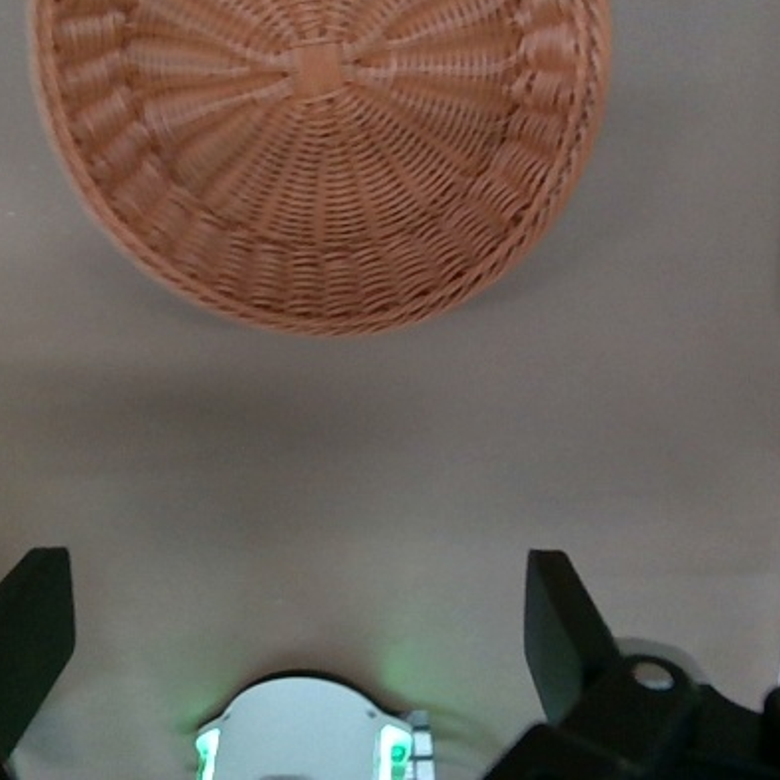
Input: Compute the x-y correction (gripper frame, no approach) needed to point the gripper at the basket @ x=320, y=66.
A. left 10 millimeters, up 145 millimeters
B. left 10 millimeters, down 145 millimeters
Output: A
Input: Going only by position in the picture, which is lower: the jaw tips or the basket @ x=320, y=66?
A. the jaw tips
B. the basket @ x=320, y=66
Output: A
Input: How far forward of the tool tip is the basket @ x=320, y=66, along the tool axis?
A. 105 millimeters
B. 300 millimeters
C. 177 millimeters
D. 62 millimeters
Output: B
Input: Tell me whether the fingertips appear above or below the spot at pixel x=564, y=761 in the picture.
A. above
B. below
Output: A
